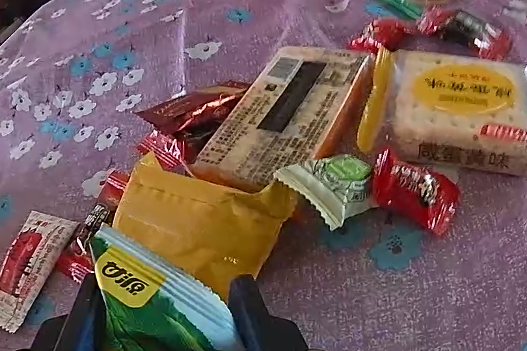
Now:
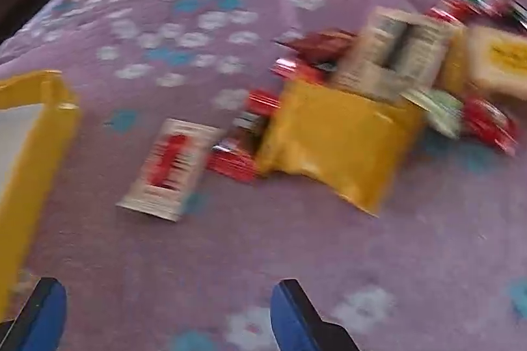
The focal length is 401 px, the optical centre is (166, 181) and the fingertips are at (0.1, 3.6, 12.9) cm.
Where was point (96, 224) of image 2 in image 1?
out of view
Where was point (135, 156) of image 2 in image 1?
[0, 252]
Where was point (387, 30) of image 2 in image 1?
[284, 76]
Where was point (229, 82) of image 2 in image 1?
[101, 160]
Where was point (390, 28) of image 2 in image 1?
[288, 74]
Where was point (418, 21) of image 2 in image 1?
[326, 57]
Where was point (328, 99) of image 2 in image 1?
[174, 189]
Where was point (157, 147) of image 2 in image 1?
[12, 247]
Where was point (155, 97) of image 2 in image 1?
[33, 180]
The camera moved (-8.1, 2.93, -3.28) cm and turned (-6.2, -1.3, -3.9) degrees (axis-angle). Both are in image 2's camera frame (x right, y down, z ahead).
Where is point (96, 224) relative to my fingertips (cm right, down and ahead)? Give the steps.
Same point in image 1: out of view, so can't triangulate
Estimated depth: about 25.0 cm
Right of the camera = (x - centre x) * depth / focal length = (96 - 166) * 25.0 / 401 = -4.4 cm
Down from the camera = (y - centre y) * depth / focal length = (224 - 181) * 25.0 / 401 = 2.7 cm
Offset = (right, down, depth) - fingertips = (-4.4, 2.7, 25.0) - (0.1, 3.6, 12.9) = (-4.5, -0.9, 12.1) cm
Is that point where the fingertips would close? no
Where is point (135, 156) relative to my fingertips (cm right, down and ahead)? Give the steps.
Same point in image 1: (0, 252)
Lens distortion: too large to triangulate
Estimated depth: about 27.6 cm
Right of the camera = (x - centre x) * depth / focal length = (135 - 166) * 27.6 / 401 = -2.1 cm
Down from the camera = (y - centre y) * depth / focal length = (156 - 181) * 27.6 / 401 = -1.7 cm
Offset = (right, down, depth) - fingertips = (-2.1, -1.7, 27.6) - (0.1, 3.6, 12.9) = (-2.2, -5.3, 14.7) cm
Is that point where the fingertips would close? no
